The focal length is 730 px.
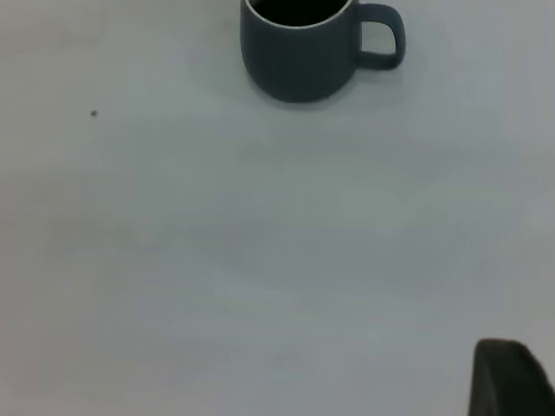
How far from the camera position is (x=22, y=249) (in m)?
0.51

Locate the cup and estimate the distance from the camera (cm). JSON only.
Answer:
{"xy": [301, 52], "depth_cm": 50.9}

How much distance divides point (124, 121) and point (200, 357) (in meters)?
0.20

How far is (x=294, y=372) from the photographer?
0.47 metres

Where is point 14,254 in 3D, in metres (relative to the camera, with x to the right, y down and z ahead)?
(-0.181, 0.032, 0.509)

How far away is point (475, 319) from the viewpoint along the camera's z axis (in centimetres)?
47.9

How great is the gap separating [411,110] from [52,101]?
0.28 meters

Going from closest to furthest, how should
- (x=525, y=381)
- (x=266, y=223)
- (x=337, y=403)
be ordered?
(x=525, y=381) < (x=337, y=403) < (x=266, y=223)

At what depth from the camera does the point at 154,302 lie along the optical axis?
49.0 cm

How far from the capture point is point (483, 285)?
1.609 feet

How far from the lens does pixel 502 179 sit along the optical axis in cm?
52.8

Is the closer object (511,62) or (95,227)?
(95,227)

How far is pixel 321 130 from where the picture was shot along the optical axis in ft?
1.81

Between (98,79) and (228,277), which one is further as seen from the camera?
(98,79)

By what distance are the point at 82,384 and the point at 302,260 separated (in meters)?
0.16

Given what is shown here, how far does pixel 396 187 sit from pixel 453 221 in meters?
0.05

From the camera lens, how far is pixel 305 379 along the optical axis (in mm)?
464

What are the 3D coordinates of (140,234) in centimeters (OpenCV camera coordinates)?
(-9.6, 1.9, 51.4)
